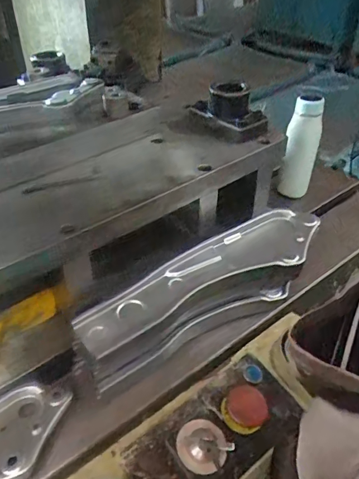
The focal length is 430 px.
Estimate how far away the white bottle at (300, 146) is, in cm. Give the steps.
Edges: (311, 93), (291, 198)
True size ~ 23.2 cm
Apparent size = sqrt((311 - 291)**2 + (198 - 93)**2) = 107 px
Distance from the camera = focal length * true size / apparent size = 430 * 23.2 / 107 = 93.2 cm
